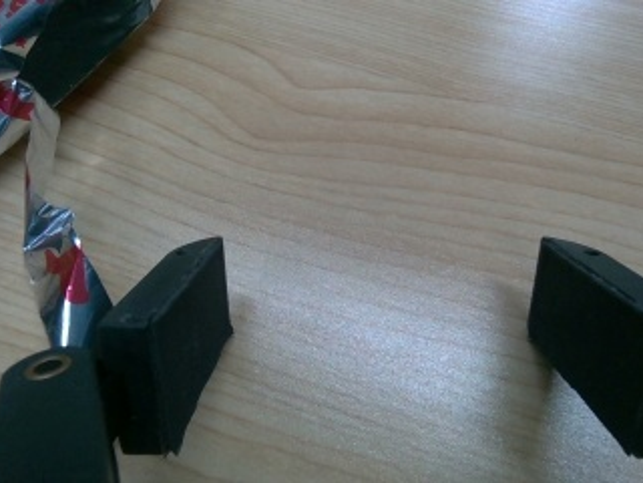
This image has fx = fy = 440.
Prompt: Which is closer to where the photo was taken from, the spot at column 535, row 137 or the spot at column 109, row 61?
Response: The spot at column 535, row 137.

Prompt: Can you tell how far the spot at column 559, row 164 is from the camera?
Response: About 12.5 cm.

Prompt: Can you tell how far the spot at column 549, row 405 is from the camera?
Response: About 9.4 cm.

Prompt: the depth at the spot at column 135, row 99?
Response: About 14.5 cm.

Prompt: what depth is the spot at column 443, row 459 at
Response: About 9.0 cm.

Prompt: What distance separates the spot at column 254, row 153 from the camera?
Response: About 13.2 cm.

